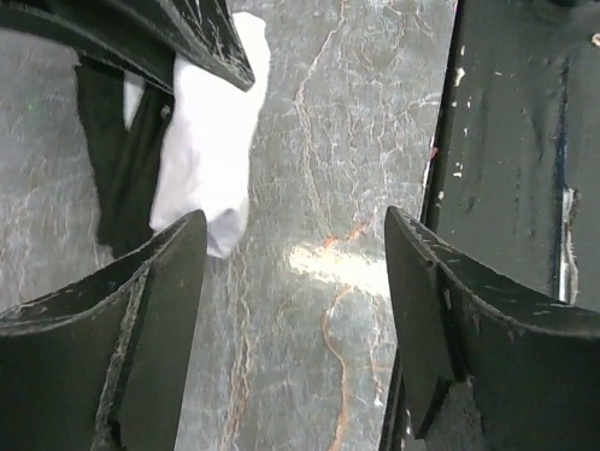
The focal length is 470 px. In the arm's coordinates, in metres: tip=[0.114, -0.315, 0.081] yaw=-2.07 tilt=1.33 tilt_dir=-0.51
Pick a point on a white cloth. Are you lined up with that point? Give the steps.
White cloth: pixel (211, 132)
Spot straight below the gripper: (292, 272)
Offset right in the picture ≈ -0.033 m
Offset up in the picture ≈ 0.041 m
Picture right, in the arm's axes = (cos(yaw), sin(yaw)) = (cos(-2.07), sin(-2.07)) = (-0.479, -0.878)
Picture up, in the arm's axes = (-sin(yaw), cos(yaw)) = (0.878, -0.479)
Move = offset right * picture right + offset up * picture up = -0.033 * (-0.479, -0.878) + 0.041 * (0.878, -0.479) = (0.052, 0.009) m
Goal = tip + move = (0.114, -0.315) + (0.052, 0.009) = (0.166, -0.306) m
Distance to move = sqrt(0.052^2 + 0.009^2) = 0.053 m
Lined up (within 0.02 m)? 0.053 >= 0.02, so no
